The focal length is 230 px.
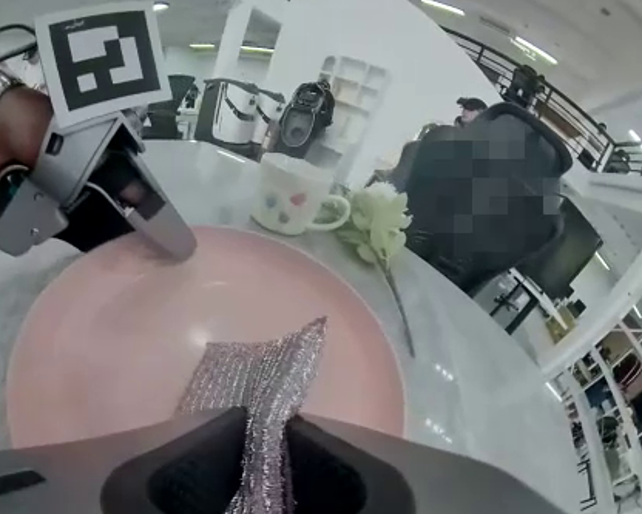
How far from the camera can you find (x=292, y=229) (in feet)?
1.06

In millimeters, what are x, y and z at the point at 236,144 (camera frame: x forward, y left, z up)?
(3188, 1146, 1682)

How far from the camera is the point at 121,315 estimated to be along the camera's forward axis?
0.12m

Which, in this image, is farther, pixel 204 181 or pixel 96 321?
pixel 204 181

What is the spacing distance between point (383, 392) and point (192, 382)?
13.3 cm

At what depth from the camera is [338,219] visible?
349 mm

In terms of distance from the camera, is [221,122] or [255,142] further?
[255,142]

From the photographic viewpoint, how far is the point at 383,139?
323.9 cm

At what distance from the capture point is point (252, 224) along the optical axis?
1.048 feet

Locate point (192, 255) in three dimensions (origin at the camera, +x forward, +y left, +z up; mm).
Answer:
(194, 116, 4)

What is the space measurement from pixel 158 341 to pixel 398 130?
369.4cm

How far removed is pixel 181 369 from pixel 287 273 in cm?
13.6

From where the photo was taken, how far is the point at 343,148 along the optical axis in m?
3.45

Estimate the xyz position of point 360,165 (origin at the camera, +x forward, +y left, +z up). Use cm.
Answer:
(346.3, -59.1, 131.8)

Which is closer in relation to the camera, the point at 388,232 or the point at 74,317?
the point at 74,317

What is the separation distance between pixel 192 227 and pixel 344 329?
170 mm

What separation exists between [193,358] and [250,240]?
13.1 cm

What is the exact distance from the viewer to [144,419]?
87 mm

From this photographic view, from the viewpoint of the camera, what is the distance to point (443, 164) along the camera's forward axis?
61.5 centimetres

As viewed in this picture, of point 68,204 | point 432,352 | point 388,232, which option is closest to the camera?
point 68,204

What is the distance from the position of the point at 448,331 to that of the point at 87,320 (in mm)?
408

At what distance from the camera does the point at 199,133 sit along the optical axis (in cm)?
305.6

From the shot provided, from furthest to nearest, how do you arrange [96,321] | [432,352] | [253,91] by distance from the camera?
[253,91]
[432,352]
[96,321]
